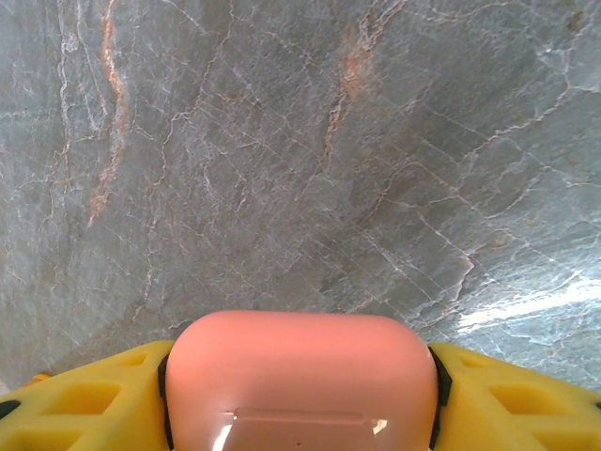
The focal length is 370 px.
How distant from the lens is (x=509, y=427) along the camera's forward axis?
56 mm

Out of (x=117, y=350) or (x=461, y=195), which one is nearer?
(x=461, y=195)

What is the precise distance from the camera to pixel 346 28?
0.113 m

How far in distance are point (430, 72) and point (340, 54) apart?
29mm

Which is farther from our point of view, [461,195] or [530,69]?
[461,195]

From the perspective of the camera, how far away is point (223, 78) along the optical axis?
0.458 ft

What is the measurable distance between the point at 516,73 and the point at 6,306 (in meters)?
0.418

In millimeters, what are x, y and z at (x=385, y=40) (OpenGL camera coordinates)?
(24, 55, -110)

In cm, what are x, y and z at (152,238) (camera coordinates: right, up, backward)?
(-8.2, -0.8, -19.7)

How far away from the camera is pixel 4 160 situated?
232 mm

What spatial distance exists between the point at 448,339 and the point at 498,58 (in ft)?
0.326

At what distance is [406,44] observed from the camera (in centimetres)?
10.8

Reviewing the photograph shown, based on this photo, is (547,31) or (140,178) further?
(140,178)

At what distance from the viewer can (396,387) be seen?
0.071 m

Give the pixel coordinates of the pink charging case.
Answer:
(300, 356)

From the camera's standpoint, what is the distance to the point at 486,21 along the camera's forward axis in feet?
0.319

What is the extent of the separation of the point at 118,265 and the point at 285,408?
18.6 centimetres

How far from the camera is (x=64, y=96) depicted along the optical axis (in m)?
0.183
